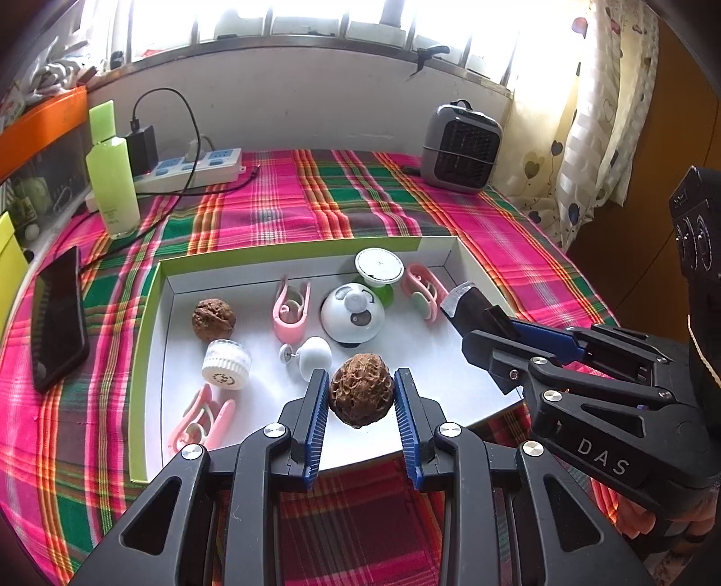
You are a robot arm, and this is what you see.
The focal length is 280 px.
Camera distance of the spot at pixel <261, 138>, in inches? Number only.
17.2
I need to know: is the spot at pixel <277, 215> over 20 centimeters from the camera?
Yes.
